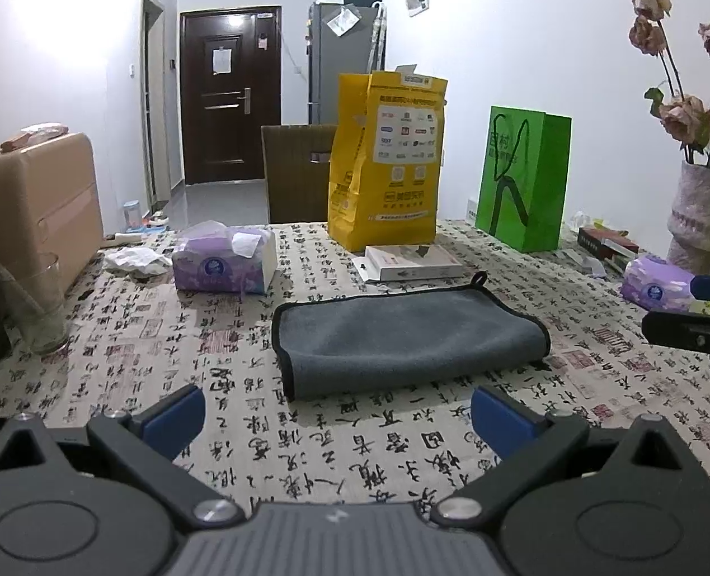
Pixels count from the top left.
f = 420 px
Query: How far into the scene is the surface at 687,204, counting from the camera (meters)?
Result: 0.580 meters
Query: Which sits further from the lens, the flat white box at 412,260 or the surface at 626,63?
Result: the surface at 626,63
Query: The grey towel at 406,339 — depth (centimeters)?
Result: 45.2 centimeters
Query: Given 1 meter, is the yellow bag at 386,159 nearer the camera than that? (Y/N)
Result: Y
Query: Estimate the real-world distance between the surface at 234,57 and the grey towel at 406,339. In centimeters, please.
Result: 476.5 centimeters
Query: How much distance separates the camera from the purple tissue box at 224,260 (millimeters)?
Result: 540 millimeters
